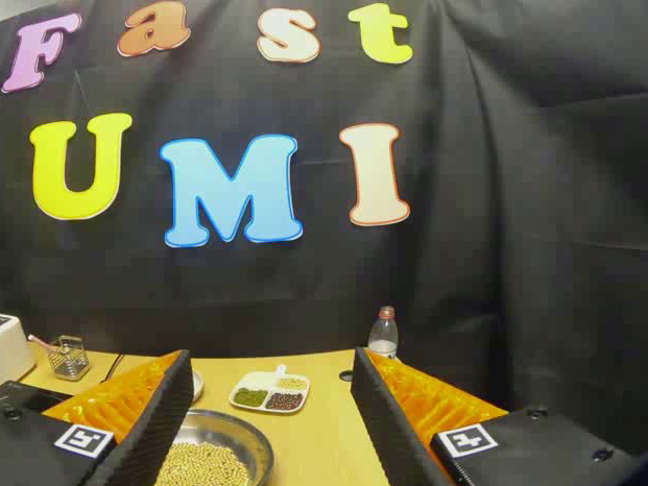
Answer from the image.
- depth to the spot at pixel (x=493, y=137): 35.7 in
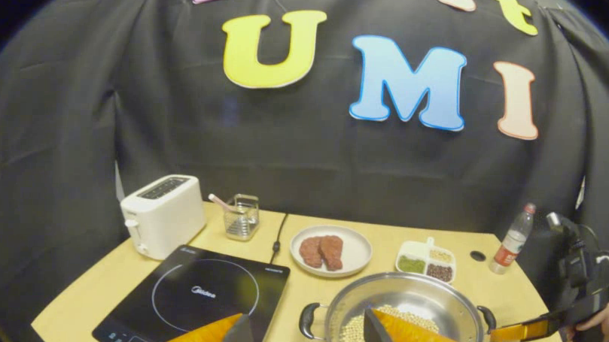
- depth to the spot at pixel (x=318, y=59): 26.7 in
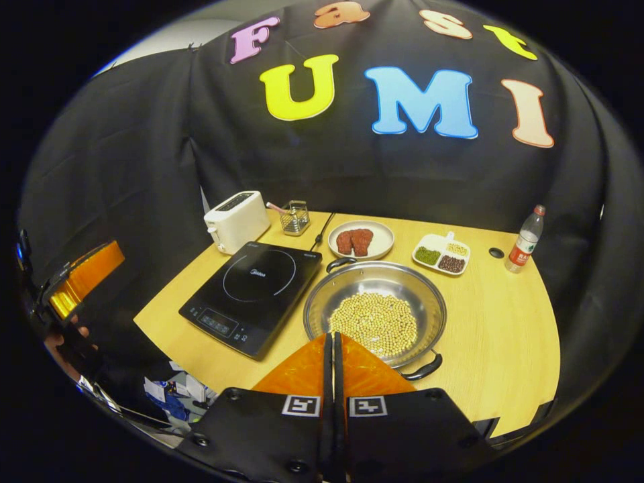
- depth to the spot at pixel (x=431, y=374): 11.0 in
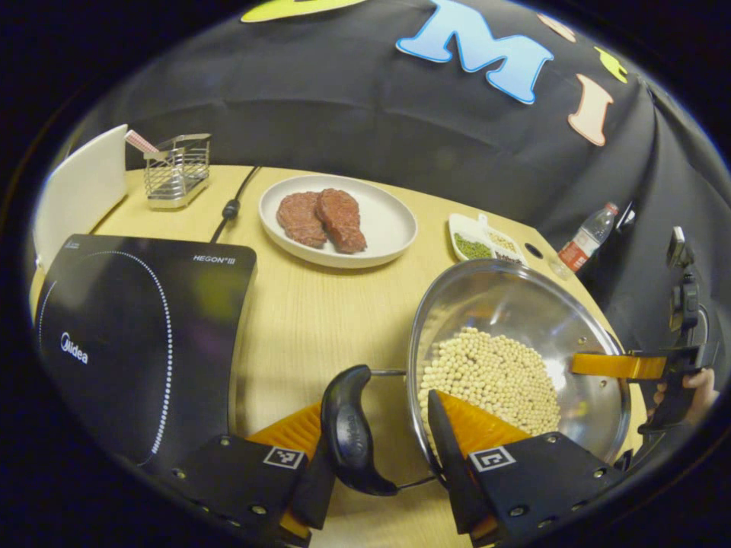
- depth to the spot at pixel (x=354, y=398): 4.0 in
